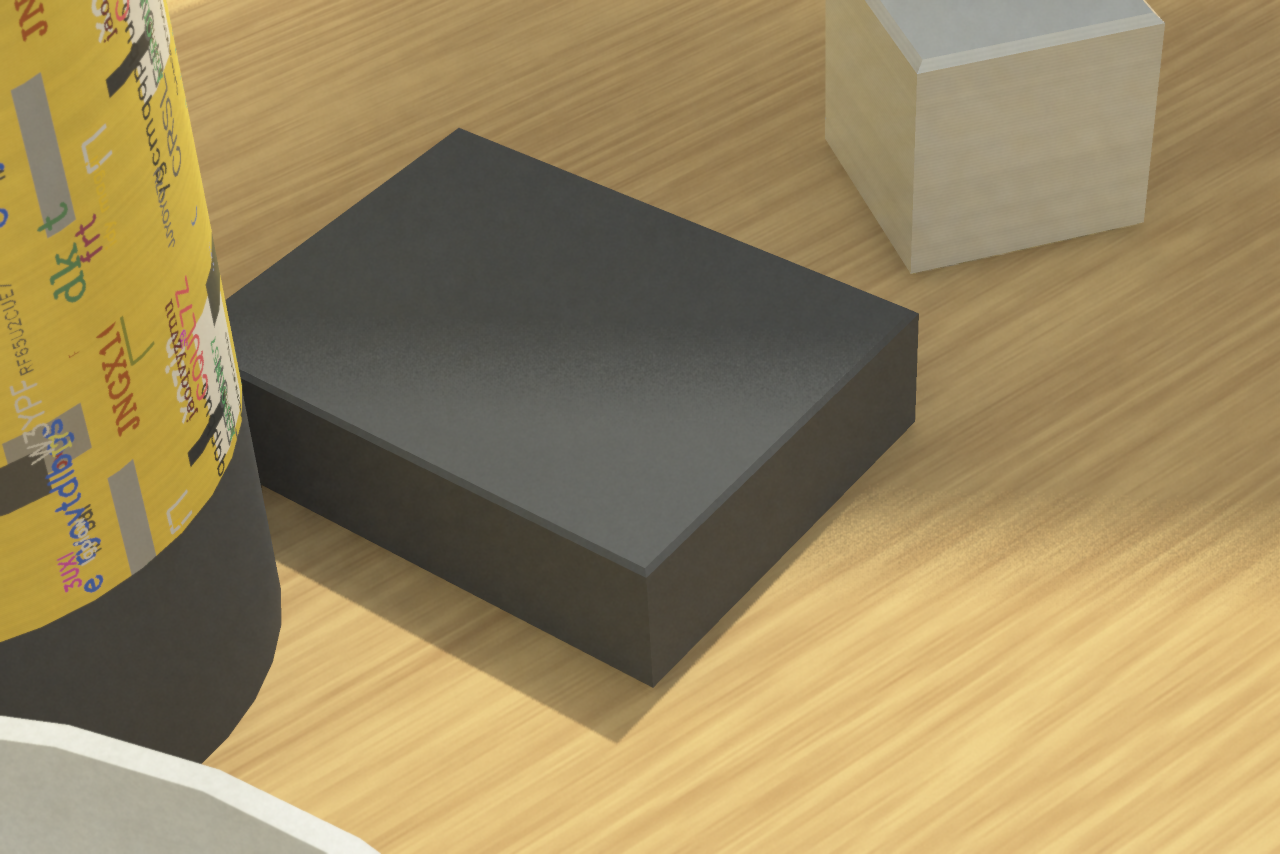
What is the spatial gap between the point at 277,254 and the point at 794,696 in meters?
0.139

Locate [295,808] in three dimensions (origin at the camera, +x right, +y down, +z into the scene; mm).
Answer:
(-33, 37, 242)

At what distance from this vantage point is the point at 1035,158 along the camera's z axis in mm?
417

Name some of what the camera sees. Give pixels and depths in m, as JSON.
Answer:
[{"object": "cube", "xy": [993, 119], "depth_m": 0.409}]

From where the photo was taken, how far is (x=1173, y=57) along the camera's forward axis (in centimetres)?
47.4

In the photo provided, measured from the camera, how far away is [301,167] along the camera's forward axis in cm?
46.0

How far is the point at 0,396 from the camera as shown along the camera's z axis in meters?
0.293

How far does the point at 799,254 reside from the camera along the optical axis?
0.433 metres

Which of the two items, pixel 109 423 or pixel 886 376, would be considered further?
pixel 886 376

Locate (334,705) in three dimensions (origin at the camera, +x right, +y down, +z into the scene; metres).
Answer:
(-0.044, 0.040, 0.357)

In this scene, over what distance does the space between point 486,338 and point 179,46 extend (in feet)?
0.475

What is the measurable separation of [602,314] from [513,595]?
0.158 feet

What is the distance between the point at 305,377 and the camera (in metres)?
0.377

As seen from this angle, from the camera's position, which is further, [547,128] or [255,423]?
[547,128]

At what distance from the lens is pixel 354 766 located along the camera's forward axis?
0.349 m

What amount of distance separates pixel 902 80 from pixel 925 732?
11.5cm

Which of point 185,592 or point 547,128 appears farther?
point 547,128

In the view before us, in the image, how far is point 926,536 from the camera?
1.241ft
